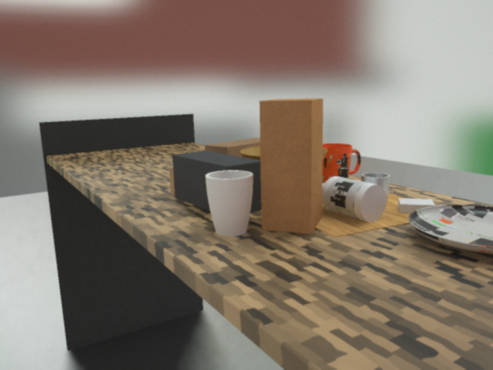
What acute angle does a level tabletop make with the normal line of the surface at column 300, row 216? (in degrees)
0
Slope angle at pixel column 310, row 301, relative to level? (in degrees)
0
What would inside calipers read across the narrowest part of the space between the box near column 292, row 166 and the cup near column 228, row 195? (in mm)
13
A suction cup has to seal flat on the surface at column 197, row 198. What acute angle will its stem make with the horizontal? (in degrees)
0
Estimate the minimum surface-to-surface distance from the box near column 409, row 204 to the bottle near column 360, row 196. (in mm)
50
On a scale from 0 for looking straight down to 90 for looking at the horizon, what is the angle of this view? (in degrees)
78
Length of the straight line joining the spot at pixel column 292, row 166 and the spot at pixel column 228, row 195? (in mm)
111
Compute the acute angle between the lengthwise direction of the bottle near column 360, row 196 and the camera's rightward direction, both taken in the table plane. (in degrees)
56
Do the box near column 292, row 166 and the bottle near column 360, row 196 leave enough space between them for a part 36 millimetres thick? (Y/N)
N.
